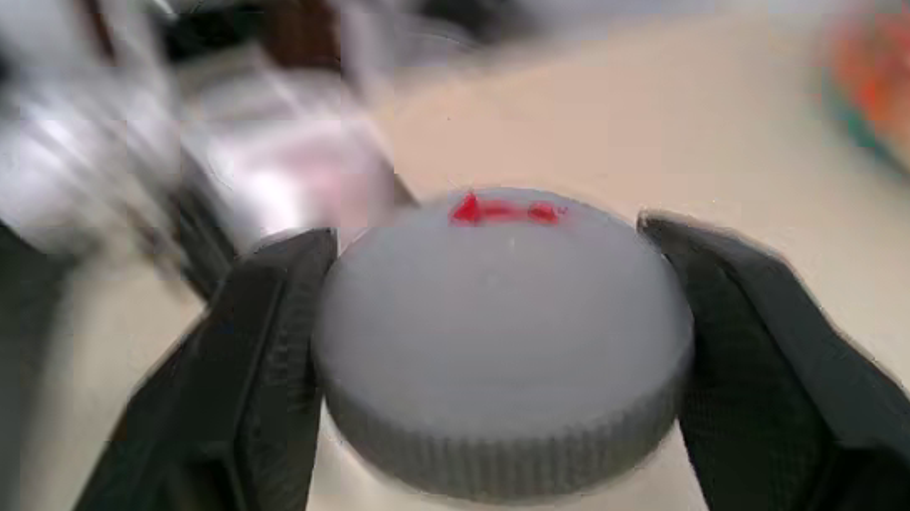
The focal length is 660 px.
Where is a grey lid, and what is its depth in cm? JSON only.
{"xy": [505, 333], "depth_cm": 7.8}
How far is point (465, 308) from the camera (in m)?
0.082
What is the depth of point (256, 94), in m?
0.179
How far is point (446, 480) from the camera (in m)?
0.070
